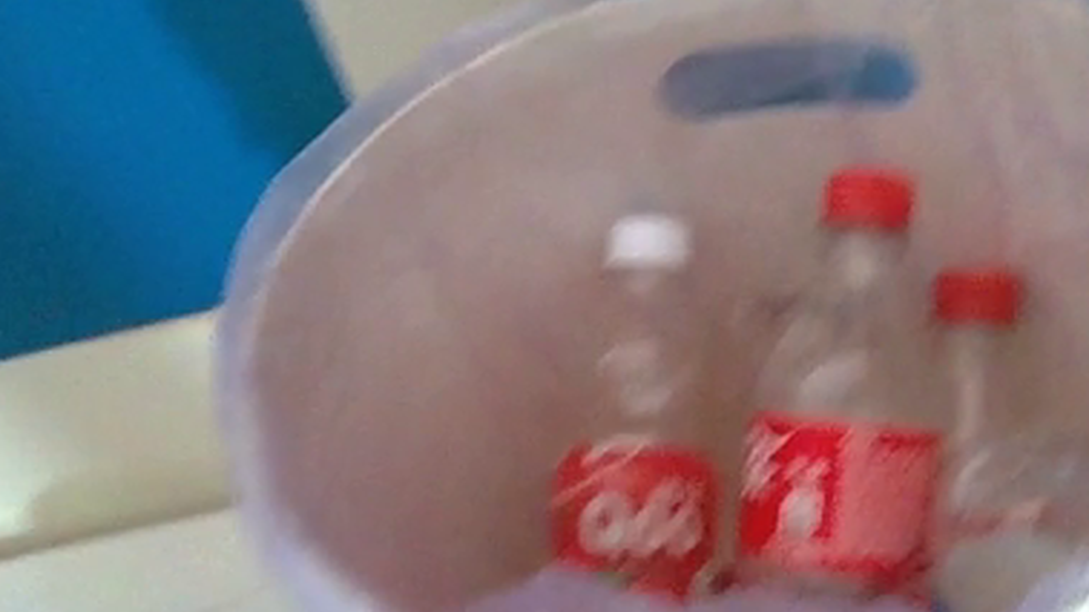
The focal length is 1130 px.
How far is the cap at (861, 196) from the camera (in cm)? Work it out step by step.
Actual size ≈ 2.8 cm
Edge pixels: (826, 192), (912, 202)
Size in pixels = √((912 - 826)² + (202 - 192)²) = 87 px
Depth = focal length · actual size / size in pixels = 1130 · 2.8 / 87 = 36.4 cm
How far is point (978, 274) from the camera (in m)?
0.396
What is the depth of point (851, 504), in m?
0.342
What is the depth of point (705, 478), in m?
0.398
